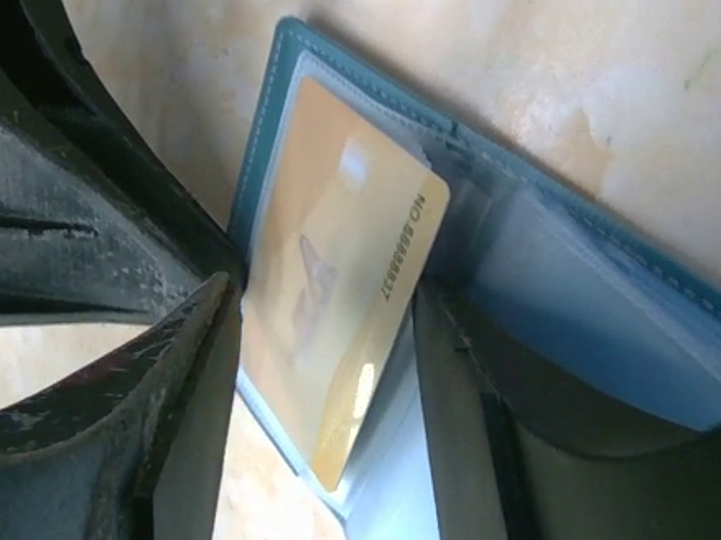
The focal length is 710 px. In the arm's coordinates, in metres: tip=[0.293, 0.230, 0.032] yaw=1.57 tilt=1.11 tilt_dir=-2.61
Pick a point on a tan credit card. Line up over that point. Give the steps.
Tan credit card: pixel (356, 204)
Spot straight below the gripper: (363, 283)
Error right in the picture ≈ -0.001 m
Error up in the picture ≈ 0.017 m
Picture right, in the arm's axes = (cos(yaw), sin(yaw)) = (cos(1.57), sin(1.57)) = (0.001, 1.000)
Picture up, in the arm's axes = (-sin(yaw), cos(yaw)) = (-1.000, 0.001)
Move = error right × picture right + error up × picture up = -0.001 × (0.001, 1.000) + 0.017 × (-1.000, 0.001) = (-0.017, -0.001) m
New position = tip + move = (0.293, 0.230) + (-0.017, -0.001) = (0.276, 0.229) m
Length of the move = √((-0.017)² + (-0.001)²) = 0.017 m
Lined up before moving (within 0.02 m)? 0.017 < 0.02, so yes
